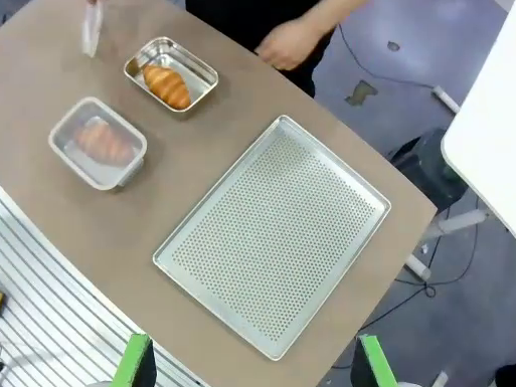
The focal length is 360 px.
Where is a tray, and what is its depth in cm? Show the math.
Position in the image: (268, 243)
Edges: (212, 311), (339, 159)
Span in the image = sqrt((339 - 212)^2 + (311 - 159)^2) = 198 px
True span: about 40.5 cm
Distance = focal length * true span / span in the image = 360 * 40.5 / 198 = 73.6 cm
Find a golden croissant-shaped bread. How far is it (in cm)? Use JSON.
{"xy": [165, 82], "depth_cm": 67.6}
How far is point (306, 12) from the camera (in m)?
0.719
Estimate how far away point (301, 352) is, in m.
0.678
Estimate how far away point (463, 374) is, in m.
1.623
